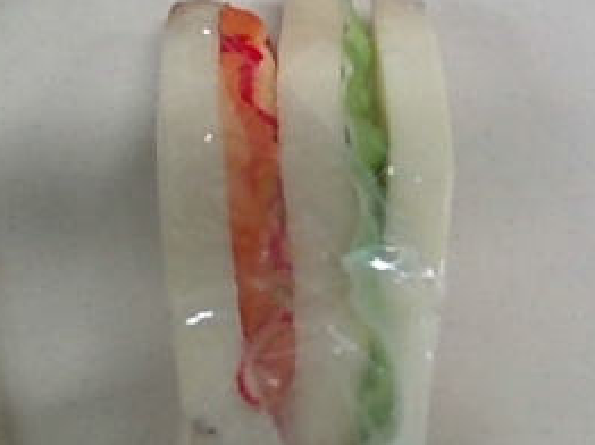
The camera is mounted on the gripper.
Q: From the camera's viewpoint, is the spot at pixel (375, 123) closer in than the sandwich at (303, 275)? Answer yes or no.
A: No
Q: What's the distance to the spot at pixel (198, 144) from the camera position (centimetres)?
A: The z-distance from the camera to the spot at pixel (198, 144) is 16.3 centimeters.
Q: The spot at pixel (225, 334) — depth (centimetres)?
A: The z-distance from the camera to the spot at pixel (225, 334) is 14.3 centimeters.
